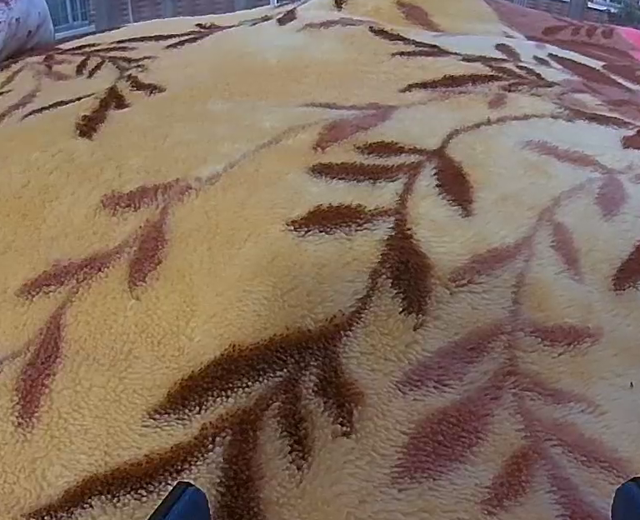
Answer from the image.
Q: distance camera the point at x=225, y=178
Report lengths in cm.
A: 22.8cm
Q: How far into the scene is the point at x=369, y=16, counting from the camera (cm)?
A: 44.0cm
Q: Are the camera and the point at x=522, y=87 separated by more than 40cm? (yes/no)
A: no
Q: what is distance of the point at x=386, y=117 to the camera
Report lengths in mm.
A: 281mm
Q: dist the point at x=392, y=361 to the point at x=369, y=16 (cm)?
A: 38.6cm
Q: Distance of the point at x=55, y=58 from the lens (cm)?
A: 40.6cm
